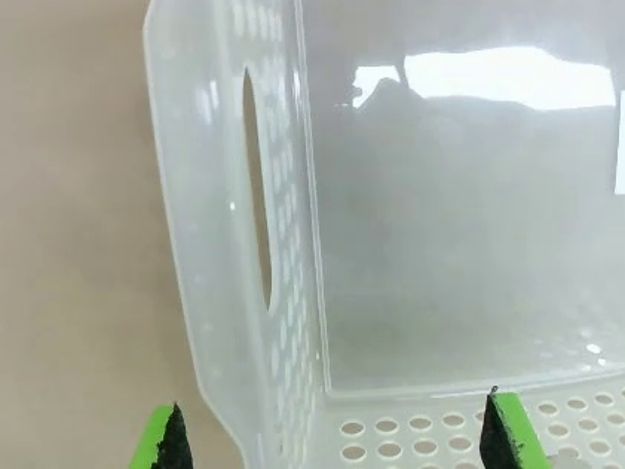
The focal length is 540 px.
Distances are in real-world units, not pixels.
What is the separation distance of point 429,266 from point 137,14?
124mm

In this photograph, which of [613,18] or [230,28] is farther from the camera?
[613,18]

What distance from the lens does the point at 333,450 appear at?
16.7 centimetres

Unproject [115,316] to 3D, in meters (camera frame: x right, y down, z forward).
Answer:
(-0.071, 0.029, 0.184)

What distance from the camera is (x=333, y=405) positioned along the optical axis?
18.7cm

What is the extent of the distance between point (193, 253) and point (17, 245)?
0.120 meters

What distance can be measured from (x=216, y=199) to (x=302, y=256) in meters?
0.075

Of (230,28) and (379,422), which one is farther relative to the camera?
(379,422)

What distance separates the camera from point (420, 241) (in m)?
0.172

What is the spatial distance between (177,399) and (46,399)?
0.195 feet

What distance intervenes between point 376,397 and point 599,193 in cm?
10.8

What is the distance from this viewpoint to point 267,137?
13.6 centimetres

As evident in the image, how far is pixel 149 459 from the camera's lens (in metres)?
0.104

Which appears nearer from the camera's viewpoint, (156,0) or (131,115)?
(156,0)

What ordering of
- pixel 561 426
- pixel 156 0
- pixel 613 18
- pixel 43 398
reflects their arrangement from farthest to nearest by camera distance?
pixel 43 398 → pixel 561 426 → pixel 613 18 → pixel 156 0

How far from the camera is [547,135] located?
0.159 meters

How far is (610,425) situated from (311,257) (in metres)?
0.123

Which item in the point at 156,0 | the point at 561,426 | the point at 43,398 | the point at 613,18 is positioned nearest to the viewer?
the point at 156,0

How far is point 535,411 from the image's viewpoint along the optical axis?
0.580 feet

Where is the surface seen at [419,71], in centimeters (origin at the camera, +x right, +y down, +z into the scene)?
(3.2, -4.9, 15.4)

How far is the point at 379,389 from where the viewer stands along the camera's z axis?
7.50 inches

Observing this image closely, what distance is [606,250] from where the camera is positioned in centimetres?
17.1

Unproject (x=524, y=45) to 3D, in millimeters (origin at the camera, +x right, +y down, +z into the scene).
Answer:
(65, -59, 151)
